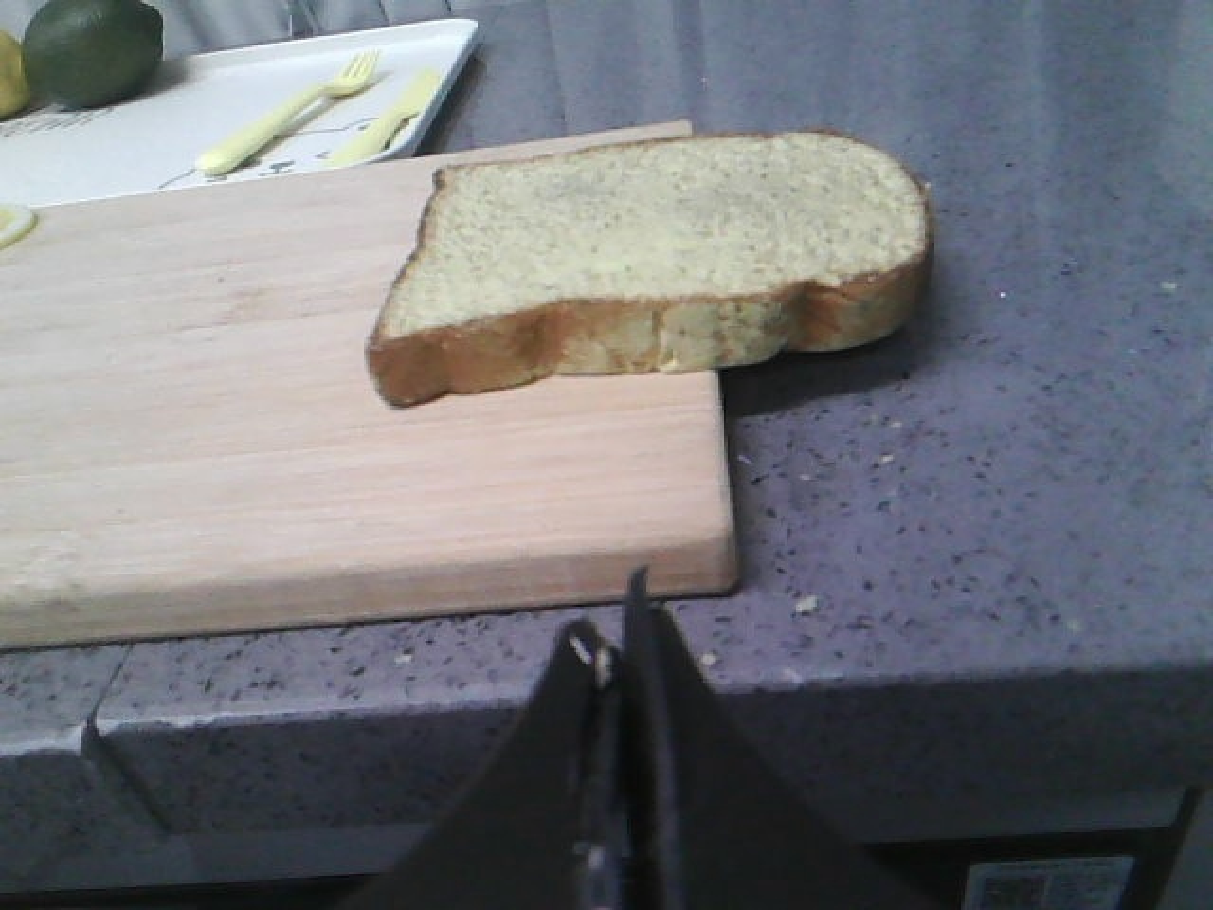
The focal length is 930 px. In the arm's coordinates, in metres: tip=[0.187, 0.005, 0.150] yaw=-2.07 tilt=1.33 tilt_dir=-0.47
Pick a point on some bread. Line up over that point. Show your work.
Bread: at (654, 247)
Where the gripper would land: (670, 881)
Gap right in the picture ≈ 0.011 m
Gap up in the picture ≈ 0.149 m
Picture right, in the arm's axes = (cos(yaw), sin(yaw)) = (cos(-2.07), sin(-2.07)) = (-0.479, -0.878)
Picture up, in the arm's axes = (-sin(yaw), cos(yaw)) = (0.878, -0.479)
Move = gap right * picture right + gap up * picture up = 0.011 * (-0.479, -0.878) + 0.149 * (0.878, -0.479) = (0.126, -0.081) m
Target = tip + move = (0.187, 0.005) + (0.126, -0.081) = (0.313, -0.076) m
Distance to move = sqrt(0.126^2 + (-0.081)^2) = 0.150 m
Lined up before the move (within 0.02 m)? 0.150 >= 0.02, so no
